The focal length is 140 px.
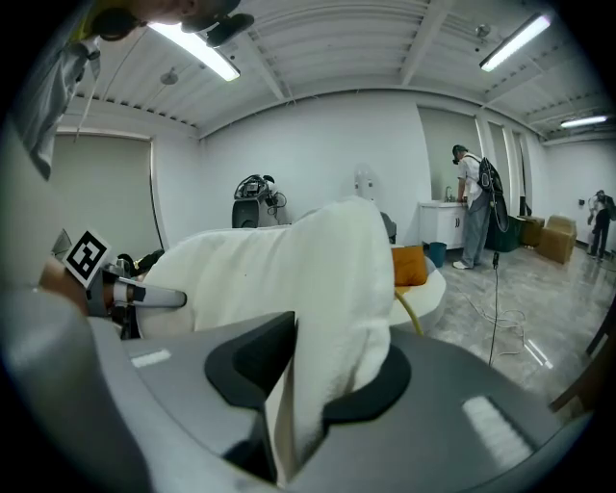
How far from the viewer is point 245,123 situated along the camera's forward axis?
2.114m

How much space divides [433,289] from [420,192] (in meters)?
1.785

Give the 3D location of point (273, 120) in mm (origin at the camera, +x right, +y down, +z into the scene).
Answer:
(-638, -2100, 2029)

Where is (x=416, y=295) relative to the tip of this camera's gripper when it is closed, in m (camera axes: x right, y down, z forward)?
(0.741, 0.314, 0.740)

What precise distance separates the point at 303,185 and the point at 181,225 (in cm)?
233.4

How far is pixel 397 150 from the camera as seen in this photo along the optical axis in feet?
5.979

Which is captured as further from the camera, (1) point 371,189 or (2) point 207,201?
(2) point 207,201

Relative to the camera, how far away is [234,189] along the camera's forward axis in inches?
97.66

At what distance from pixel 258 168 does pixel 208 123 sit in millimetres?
1632

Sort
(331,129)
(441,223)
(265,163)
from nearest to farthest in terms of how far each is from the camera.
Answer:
(441,223)
(331,129)
(265,163)

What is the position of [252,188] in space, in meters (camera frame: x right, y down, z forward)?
(-0.665, -0.620, 1.536)

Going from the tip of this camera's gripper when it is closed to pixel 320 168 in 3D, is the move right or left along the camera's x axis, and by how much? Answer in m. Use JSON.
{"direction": "right", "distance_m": 0.152}

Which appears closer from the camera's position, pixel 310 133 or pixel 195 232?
pixel 310 133

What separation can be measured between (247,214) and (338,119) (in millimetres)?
2012

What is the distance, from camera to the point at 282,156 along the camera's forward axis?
2.175 meters

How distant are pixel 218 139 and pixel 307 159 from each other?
6.563ft

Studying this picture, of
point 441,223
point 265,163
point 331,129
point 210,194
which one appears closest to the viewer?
point 441,223

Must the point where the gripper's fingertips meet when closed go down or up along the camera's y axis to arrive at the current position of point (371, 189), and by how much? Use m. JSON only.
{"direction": "up", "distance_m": 0.795}

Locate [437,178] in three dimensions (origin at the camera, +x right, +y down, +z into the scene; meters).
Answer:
(2.068, -1.044, 1.805)

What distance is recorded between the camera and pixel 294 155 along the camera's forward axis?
2.140 metres

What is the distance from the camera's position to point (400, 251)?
1150 mm

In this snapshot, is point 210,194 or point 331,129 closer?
point 331,129

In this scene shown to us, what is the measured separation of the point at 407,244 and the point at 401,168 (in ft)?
3.969

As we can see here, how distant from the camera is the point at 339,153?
2.011 meters

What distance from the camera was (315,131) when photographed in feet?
6.486

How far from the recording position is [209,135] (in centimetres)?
228.5

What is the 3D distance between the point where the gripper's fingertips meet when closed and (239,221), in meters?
1.604
